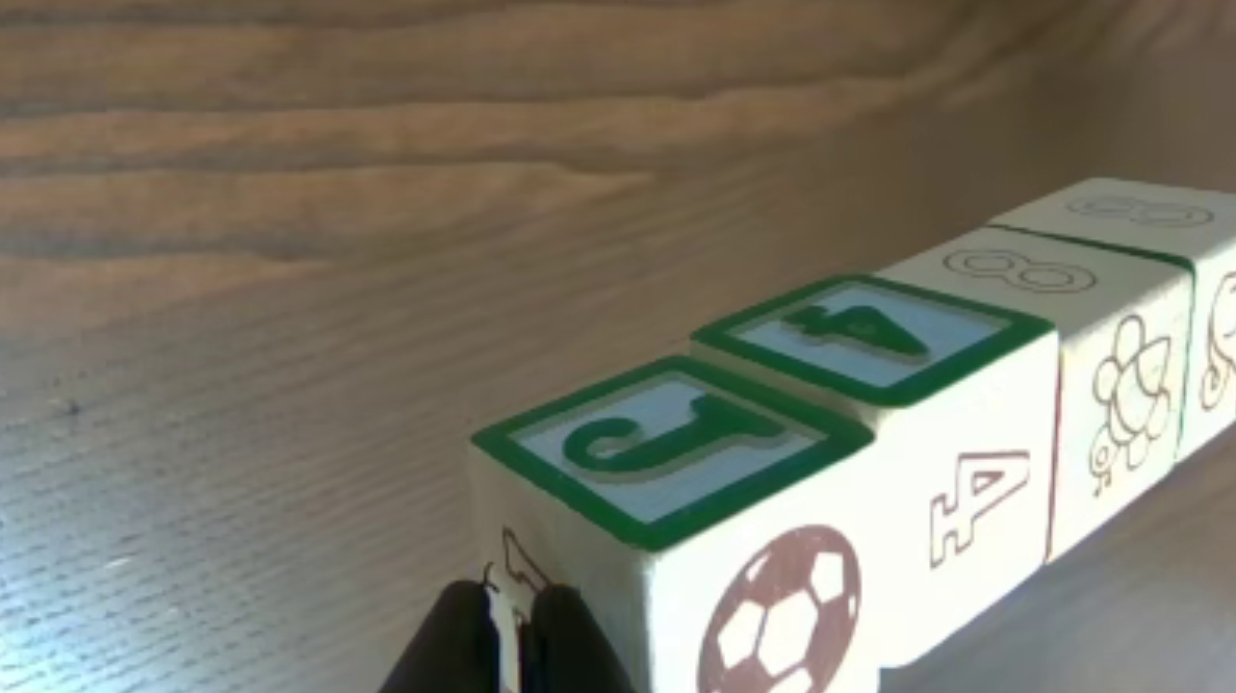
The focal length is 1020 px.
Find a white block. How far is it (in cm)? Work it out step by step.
Pixel: (1112, 294)
Opposite edges: (1011, 231), (1156, 482)
Size in pixels = sqrt((1156 - 1011)**2 + (482 - 231)**2) = 290 px
True size ~ 3.8 cm
Distance = focal length * true size / size in pixels = 1020 * 3.8 / 290 = 13.4 cm
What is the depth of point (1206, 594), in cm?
57.0
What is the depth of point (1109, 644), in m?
0.507
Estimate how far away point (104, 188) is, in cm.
20.6
